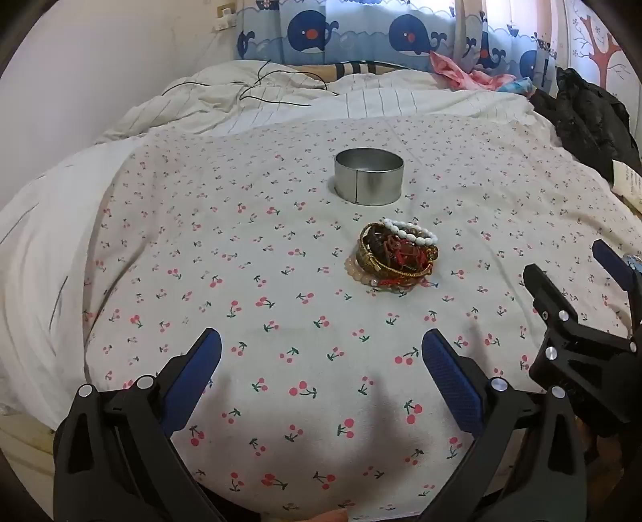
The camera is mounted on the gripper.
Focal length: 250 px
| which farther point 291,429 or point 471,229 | point 471,229 |
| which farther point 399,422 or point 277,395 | point 277,395 |
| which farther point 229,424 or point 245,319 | point 245,319 |
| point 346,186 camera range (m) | 0.317 |
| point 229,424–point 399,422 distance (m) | 0.119 |
